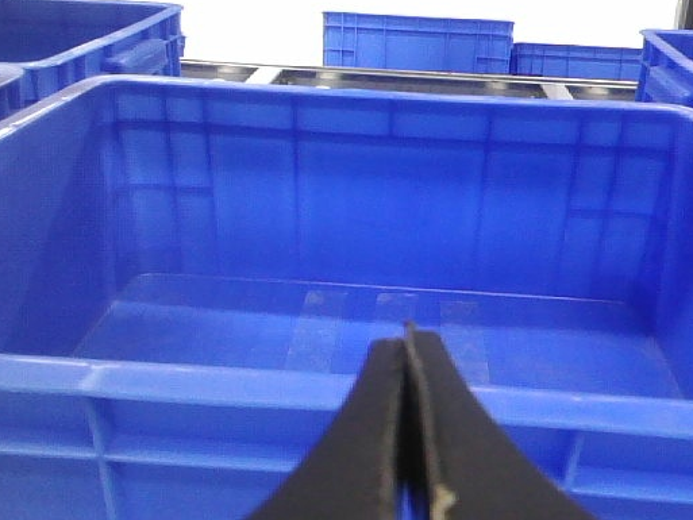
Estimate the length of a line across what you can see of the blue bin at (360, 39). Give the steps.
Physical size ≈ 41.4 cm
Edges: (324, 38), (511, 48)
Size in the image = √((511 - 324)² + (48 - 38)²) = 187 px
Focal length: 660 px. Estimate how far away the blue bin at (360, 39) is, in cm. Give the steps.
Depth = focal length × physical size / size in the image = 660 × 41.4 / 187 = 146.1 cm
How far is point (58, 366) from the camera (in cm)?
19.3
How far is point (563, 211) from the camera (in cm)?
49.3
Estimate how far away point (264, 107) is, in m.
0.470
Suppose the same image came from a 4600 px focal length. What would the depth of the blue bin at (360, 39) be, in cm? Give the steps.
Depth = focal length × physical size / size in the image = 4600 × 41.4 / 187 = 1018.4 cm
